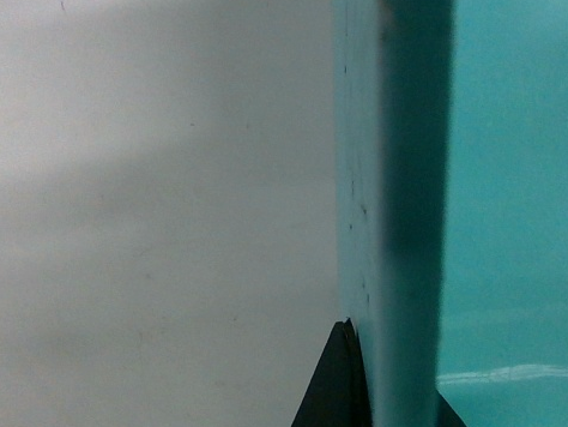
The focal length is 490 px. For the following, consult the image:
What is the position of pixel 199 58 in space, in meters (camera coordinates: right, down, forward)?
(-0.029, -0.055, 0.175)

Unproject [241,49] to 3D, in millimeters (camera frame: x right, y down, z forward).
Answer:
(-15, -57, 173)

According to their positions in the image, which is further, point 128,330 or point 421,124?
point 128,330

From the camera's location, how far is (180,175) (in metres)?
0.185

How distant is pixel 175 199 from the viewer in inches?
7.37

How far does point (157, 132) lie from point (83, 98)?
29 mm

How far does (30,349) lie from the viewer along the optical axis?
203mm

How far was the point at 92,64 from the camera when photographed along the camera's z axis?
0.585 feet

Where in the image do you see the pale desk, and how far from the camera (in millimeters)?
[103,235], 191 millimeters

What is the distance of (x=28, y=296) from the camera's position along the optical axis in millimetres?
198

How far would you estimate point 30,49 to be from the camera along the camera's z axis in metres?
0.177

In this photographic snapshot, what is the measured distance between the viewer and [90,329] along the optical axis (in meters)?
0.200

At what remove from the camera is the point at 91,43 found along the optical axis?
17.6cm

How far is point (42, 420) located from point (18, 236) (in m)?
0.081

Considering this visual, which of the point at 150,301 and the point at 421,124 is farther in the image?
the point at 150,301

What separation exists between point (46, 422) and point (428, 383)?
0.193m

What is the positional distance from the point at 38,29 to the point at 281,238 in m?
0.112
